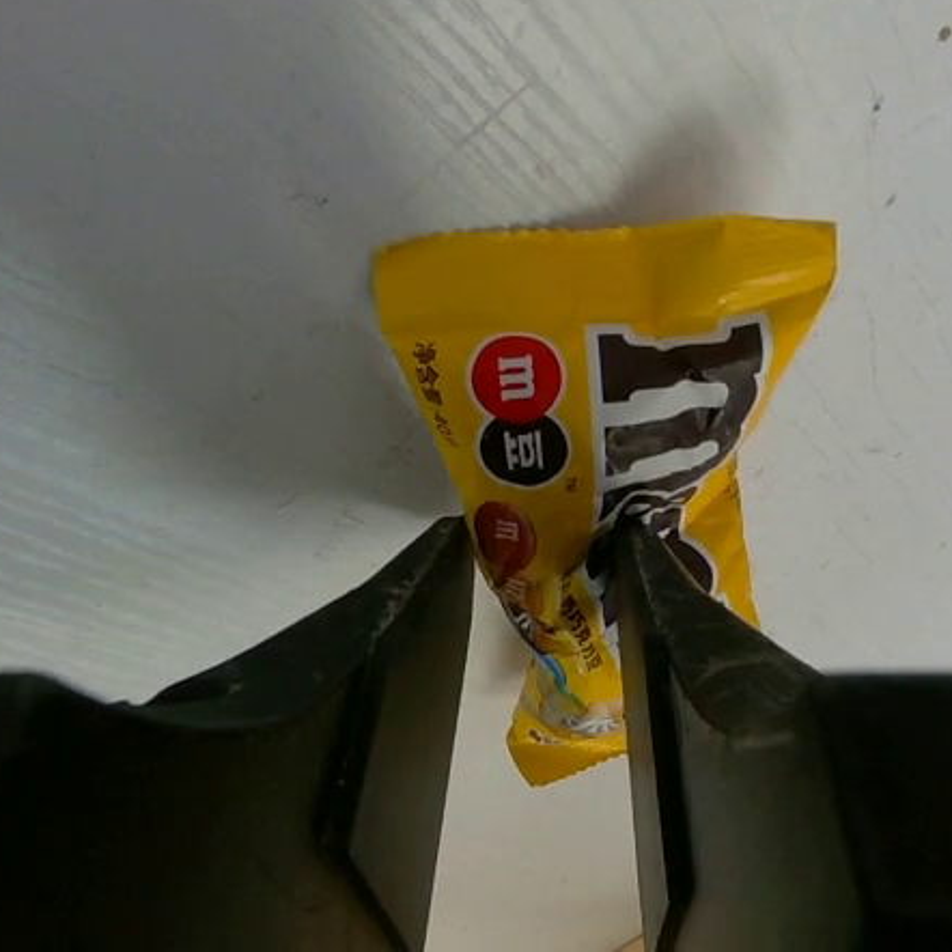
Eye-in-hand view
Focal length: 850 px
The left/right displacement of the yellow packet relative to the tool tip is 0.8 centimeters to the right.
